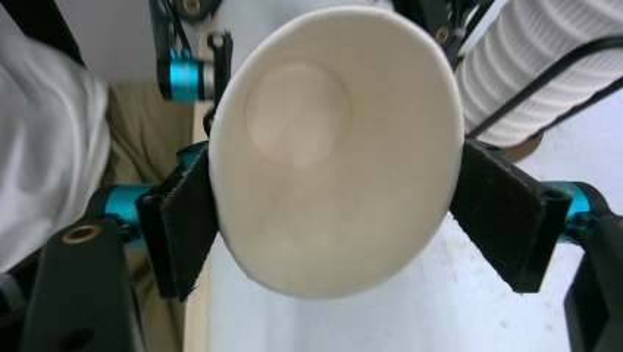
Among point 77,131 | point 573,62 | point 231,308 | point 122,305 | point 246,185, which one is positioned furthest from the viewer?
point 77,131

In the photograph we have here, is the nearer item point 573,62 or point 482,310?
point 573,62

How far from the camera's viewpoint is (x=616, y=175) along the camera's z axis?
26.8 centimetres

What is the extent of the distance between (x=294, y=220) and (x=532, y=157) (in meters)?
0.240

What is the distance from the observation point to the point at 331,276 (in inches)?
4.20

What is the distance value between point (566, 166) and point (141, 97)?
0.413m

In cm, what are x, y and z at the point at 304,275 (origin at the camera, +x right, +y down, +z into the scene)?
(-0.2, 3.2, 10.4)

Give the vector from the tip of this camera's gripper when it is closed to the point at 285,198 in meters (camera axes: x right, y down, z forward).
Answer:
(-0.019, 0.003, 0.020)

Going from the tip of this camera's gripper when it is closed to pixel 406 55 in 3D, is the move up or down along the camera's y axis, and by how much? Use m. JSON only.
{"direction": "up", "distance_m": 0.041}

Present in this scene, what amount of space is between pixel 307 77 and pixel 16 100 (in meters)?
0.258

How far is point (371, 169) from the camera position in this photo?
0.440 ft

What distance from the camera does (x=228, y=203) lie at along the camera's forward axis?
94 mm

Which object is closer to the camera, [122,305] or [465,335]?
[122,305]

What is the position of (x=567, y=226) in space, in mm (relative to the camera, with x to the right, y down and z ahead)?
(63, 13, 78)

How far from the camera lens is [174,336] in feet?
0.839

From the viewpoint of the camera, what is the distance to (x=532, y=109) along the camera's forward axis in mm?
207

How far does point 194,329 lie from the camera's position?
192 millimetres

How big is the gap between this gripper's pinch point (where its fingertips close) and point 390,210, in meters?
0.023

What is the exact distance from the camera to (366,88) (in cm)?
12.0

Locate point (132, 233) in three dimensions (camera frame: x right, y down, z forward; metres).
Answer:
(-0.043, 0.014, 0.076)

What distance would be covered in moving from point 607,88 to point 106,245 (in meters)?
0.277

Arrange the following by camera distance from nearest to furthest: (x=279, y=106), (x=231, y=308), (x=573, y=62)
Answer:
(x=279, y=106) → (x=573, y=62) → (x=231, y=308)

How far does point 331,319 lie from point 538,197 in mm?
161

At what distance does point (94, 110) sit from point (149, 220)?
0.287m

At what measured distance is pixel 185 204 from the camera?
0.079 metres

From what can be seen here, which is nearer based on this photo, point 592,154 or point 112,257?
point 112,257

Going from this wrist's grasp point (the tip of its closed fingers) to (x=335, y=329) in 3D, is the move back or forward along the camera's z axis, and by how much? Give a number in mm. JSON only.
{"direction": "forward", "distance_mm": 88}
